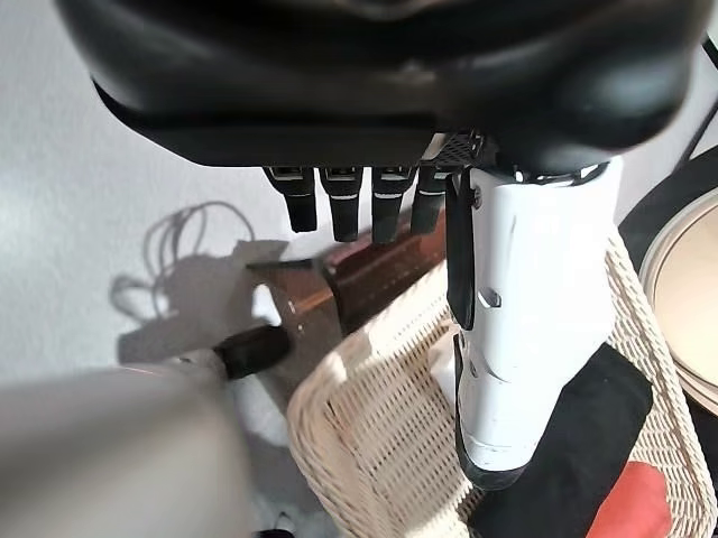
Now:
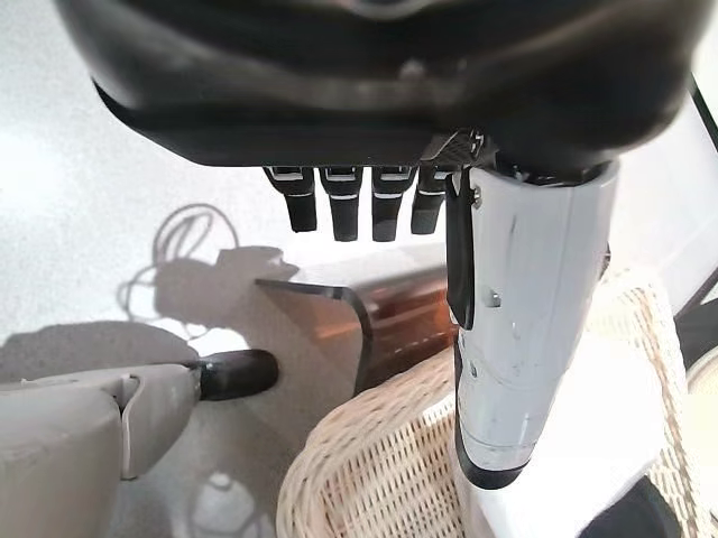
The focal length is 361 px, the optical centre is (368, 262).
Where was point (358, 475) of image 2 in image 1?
[358, 400]
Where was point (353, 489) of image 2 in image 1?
[357, 412]
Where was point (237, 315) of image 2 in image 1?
[241, 298]
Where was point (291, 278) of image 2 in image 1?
[280, 257]
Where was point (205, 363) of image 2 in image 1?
[225, 346]
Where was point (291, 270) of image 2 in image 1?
[278, 245]
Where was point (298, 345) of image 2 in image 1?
[304, 311]
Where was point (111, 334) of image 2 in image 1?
[134, 342]
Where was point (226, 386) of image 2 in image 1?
[248, 361]
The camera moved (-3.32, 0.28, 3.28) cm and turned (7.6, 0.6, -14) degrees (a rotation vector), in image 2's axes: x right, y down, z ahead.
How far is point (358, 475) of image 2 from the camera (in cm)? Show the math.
Same point in image 1: (358, 400)
Lens distortion: small
Corrected for the turn = (358, 400) rotated by (-7.6, -0.6, 14) degrees = (312, 450)
Parallax in x = 312 - 358 = -46 px
Pixels from centre = 312 - 368 = -56 px
Depth = (focal length * move right - pixels from centre * move ahead) / parallax = (361 * (-3.32) - (-56) * 3.28) / (-46) = (-1198.52 - (-183.68)) / (-46) = -1014.84 / (-46) = 22.1 cm
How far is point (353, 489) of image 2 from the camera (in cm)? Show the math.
Same point in image 1: (357, 412)
Lens distortion: small
Corrected for the turn = (357, 412) rotated by (-7.6, -0.6, 14) degrees = (308, 463)
Parallax in x = 308 - 353 = -45 px
Pixels from centre = 308 - 368 = -60 px
Depth = (focal length * move right - pixels from centre * move ahead) / parallax = (361 * (-3.32) - (-60) * 3.28) / (-45) = (-1198.52 - (-196.8)) / (-45) = -1001.72 / (-45) = 22.3 cm
